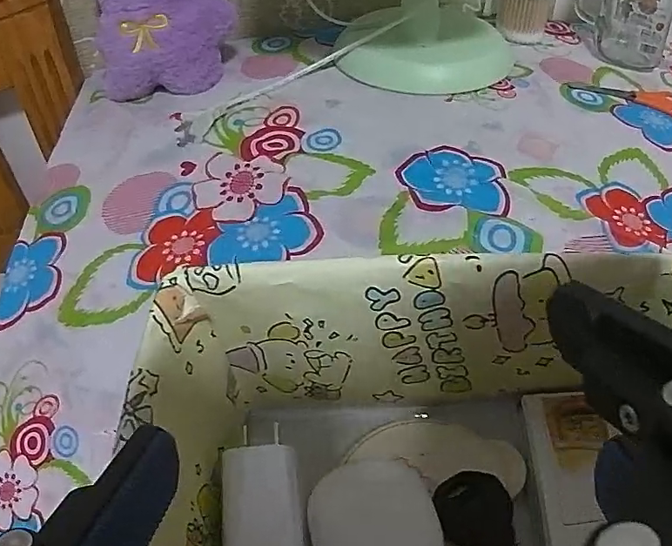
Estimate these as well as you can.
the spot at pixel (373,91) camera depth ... 44 cm
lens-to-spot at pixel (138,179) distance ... 38 cm
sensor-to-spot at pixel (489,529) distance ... 18 cm
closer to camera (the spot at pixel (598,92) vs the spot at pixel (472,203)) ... the spot at pixel (472,203)
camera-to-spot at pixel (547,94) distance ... 43 cm
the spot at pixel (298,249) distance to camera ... 32 cm
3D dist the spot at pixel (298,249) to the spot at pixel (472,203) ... 12 cm
